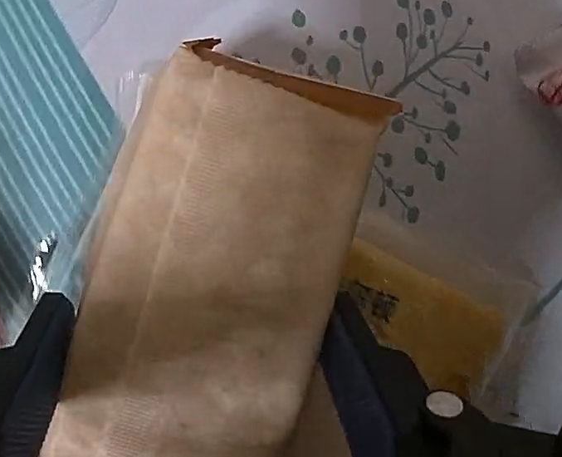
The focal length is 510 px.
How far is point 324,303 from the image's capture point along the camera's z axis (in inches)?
4.34

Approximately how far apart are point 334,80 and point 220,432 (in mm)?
110

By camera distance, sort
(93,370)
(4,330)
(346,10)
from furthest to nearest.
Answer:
(346,10) → (4,330) → (93,370)

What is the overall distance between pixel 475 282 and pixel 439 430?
0.089 metres

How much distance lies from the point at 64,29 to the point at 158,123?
0.218ft

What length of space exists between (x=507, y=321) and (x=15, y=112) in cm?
17.9

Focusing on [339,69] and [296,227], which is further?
[339,69]

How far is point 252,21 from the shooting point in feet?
0.499

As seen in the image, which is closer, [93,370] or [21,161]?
[93,370]

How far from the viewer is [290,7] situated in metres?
0.154

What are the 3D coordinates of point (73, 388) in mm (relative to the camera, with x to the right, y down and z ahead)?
(-42, 34, 97)

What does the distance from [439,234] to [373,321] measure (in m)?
0.048

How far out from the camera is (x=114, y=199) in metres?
0.104

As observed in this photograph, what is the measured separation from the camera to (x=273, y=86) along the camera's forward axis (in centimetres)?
10.9

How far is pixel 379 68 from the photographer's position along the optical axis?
0.162 m

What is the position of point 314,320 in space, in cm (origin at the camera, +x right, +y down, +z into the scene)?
(0.7, 2.0, 10.9)

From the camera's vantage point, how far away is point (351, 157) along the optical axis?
113 millimetres

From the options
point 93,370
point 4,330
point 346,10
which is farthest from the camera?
point 346,10

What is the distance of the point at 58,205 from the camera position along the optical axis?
0.143 metres

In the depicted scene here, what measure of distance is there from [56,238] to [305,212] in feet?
0.263

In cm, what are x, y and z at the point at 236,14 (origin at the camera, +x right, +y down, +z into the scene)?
(-1.3, -6.7, 15.1)

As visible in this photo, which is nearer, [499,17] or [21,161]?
[21,161]

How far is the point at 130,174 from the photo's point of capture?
10.3cm
